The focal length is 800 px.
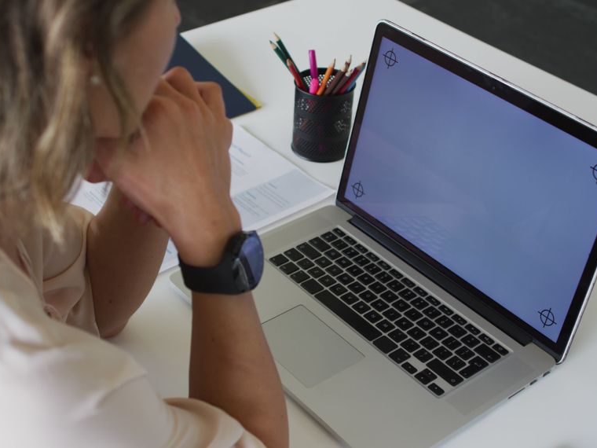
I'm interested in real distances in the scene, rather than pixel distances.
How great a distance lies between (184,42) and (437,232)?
708 millimetres

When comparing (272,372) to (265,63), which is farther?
(265,63)

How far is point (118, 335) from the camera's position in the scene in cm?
94

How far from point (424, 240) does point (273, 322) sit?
225mm

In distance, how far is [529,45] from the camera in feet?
10.3

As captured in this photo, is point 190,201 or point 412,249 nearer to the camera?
point 190,201

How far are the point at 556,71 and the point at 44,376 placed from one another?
2.73 m

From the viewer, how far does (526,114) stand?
0.89 m

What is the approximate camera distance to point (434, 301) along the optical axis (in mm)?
976

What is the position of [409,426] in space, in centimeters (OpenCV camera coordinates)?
(11, 21, 82)

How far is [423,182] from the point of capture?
1.02m

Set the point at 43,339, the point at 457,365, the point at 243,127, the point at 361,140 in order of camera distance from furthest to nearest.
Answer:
1. the point at 243,127
2. the point at 361,140
3. the point at 457,365
4. the point at 43,339

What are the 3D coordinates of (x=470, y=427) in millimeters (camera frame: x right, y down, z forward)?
(181, 214, 837)

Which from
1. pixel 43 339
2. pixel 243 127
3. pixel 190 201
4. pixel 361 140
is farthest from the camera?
pixel 243 127

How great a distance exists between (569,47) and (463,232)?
2407mm

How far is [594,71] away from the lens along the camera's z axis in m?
2.97

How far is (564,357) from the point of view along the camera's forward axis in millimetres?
906

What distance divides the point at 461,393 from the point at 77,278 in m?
0.45

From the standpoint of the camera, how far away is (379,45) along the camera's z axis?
1.02m

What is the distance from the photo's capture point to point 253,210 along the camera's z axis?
3.74 ft

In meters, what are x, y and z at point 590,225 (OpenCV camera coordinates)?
(0.31, 0.00, 0.84)

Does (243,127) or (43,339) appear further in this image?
(243,127)

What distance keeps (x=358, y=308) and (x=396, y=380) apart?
0.12 m
